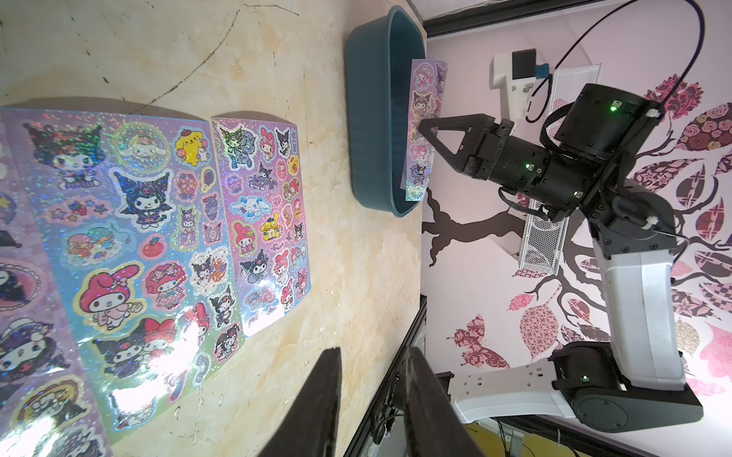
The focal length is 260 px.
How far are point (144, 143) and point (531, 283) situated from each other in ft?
2.729

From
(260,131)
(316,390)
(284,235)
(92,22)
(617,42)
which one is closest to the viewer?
(316,390)

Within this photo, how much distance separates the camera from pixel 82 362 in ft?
0.419

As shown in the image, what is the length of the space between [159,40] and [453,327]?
90.5 cm

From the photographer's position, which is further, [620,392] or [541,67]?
[620,392]

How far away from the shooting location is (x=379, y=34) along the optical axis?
276mm

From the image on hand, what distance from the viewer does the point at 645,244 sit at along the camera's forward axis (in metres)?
0.268

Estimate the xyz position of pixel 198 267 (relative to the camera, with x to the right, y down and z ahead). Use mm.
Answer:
(-116, 30, 174)

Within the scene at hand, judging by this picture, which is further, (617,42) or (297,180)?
(617,42)

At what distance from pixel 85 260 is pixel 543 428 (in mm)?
1044

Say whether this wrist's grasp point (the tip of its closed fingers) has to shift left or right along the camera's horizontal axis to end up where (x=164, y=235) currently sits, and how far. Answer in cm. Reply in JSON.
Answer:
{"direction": "left", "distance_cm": 12.3}

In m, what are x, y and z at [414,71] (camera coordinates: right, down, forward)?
(0.059, -0.177, 0.325)

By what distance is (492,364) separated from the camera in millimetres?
801

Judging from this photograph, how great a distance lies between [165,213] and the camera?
0.152 metres

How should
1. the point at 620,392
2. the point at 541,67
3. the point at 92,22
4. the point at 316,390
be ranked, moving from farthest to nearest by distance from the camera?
the point at 620,392 → the point at 541,67 → the point at 92,22 → the point at 316,390

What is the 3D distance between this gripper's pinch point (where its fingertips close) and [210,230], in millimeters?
146

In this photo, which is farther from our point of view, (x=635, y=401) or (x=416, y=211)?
(x=416, y=211)

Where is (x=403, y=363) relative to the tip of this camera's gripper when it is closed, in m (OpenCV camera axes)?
(0.087, 0.282, 0.534)

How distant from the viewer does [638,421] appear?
1.007ft

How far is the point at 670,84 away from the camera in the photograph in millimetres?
519

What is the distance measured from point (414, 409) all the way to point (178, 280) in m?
0.162

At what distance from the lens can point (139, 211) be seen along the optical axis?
141 millimetres

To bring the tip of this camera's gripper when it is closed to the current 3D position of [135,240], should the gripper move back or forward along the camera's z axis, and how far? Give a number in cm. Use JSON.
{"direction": "forward", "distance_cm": 4.6}

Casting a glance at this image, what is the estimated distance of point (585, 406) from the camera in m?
0.329

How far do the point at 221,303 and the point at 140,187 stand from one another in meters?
0.093

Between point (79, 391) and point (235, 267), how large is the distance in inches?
3.80

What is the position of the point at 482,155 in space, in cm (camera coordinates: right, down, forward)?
(12.9, -6.8, 29.1)
